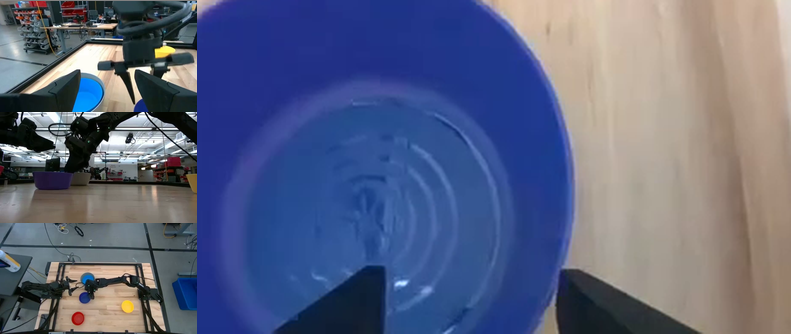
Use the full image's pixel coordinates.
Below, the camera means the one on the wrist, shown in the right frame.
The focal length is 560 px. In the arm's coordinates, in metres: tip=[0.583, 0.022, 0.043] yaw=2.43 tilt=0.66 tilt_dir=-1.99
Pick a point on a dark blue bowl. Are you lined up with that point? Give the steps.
Dark blue bowl: at (322, 199)
Spot straight below the gripper: (504, 302)
Error right in the image ≈ -0.054 m
Error up in the image ≈ 0.032 m
Image right, in the arm's axes = (cos(yaw), sin(yaw)) = (cos(2.43), sin(2.43)) = (-0.757, 0.653)
Image up, in the arm's axes = (-sin(yaw), cos(yaw)) = (-0.653, -0.757)
Move = error right * image right + error up * image up = -0.054 * (-0.757, 0.653) + 0.032 * (-0.653, -0.757) = (0.020, -0.059) m
Target = tip + move = (0.583, 0.022) + (0.020, -0.059) = (0.603, -0.037) m
Distance to move = sqrt(0.020^2 + (-0.059)^2) = 0.062 m
Lined up (within 0.02 m)? 0.062 >= 0.02, so no
